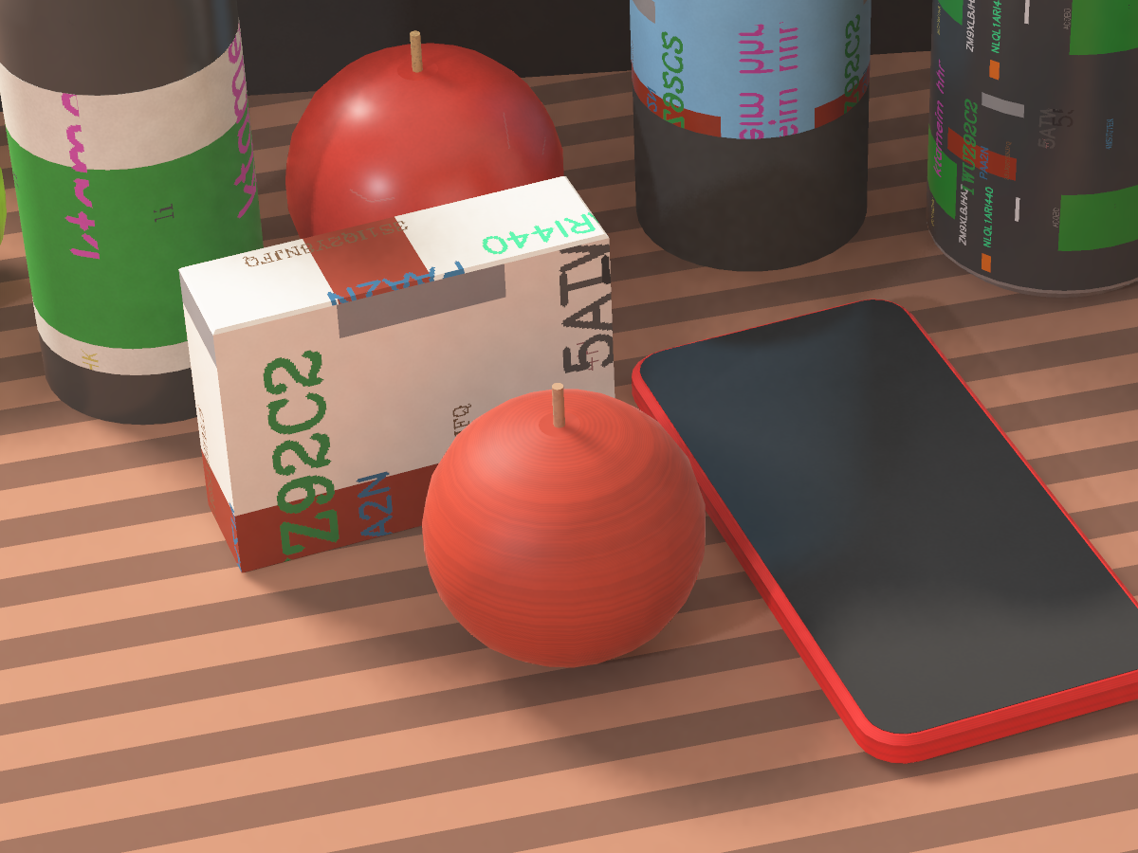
Can you tell how far pixel (907, 707) is from the camera in centimeters? A rough figure will do. Answer in a sentence. The estimated depth of pixel (907, 707) from the camera is 76 centimeters.
Can you tell how far the box at pixel (384, 358) is from the camera in centimeters? A rough figure will do. Answer in a sentence. The camera is separated from the box at pixel (384, 358) by 79 centimeters.
Say how far pixel (831, 39) is from the phone at pixel (895, 531). Report lengths in centimeters. A rough figure will do. Answer in a sentence. distance from pixel (831, 39) to the phone at pixel (895, 531) is roughly 13 centimeters
How far into the scene is the phone at pixel (895, 531), counting from the camera in centimeters? A rough figure will do. Answer in a sentence. The camera's distance to the phone at pixel (895, 531) comes out to 80 centimeters.
Pixel (268, 37) closer than 240 centimeters to the lens? yep
